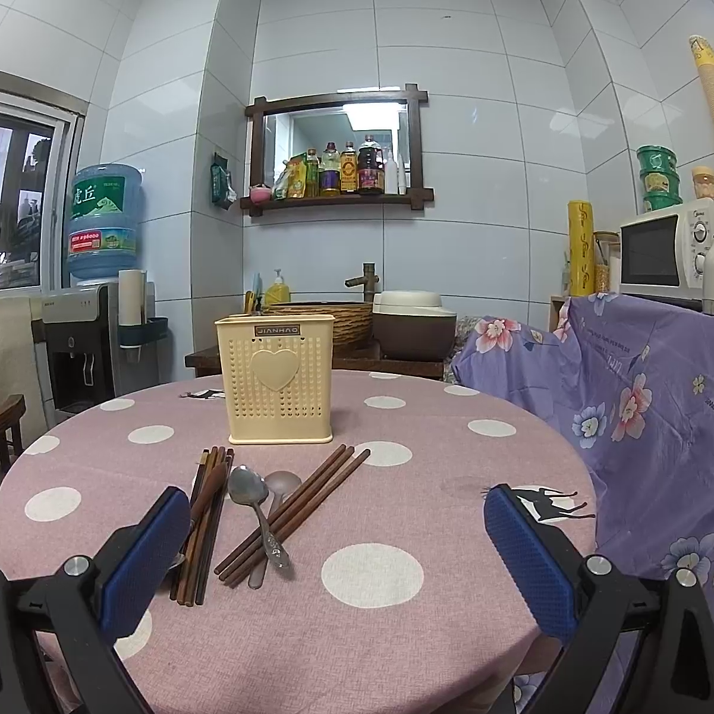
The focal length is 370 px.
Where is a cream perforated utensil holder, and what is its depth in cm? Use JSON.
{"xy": [274, 361], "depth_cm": 42.4}
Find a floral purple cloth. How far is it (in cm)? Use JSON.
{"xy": [650, 366], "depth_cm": 57.9}
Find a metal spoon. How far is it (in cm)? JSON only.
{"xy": [247, 489], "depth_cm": 32.3}
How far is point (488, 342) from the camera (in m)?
0.918
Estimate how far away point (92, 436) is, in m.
0.451
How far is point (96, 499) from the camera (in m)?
0.297
